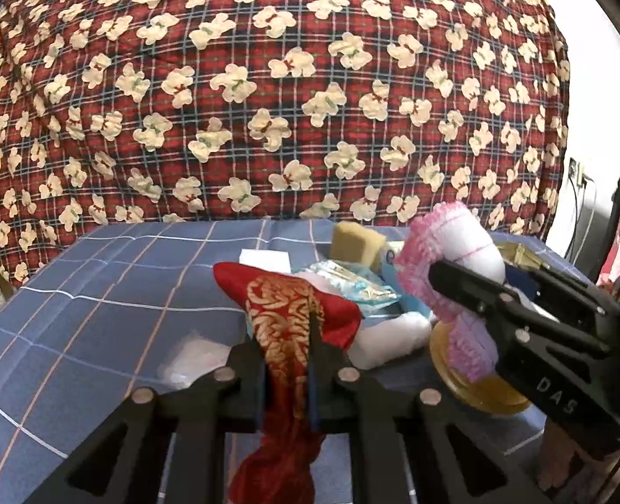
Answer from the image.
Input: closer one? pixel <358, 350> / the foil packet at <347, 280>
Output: Pixel <358, 350>.
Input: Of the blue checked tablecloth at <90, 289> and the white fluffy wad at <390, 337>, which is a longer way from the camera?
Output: The blue checked tablecloth.
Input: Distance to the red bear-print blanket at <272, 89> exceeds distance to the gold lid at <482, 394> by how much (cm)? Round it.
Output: 24cm.
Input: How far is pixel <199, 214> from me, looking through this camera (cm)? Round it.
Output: 49cm.
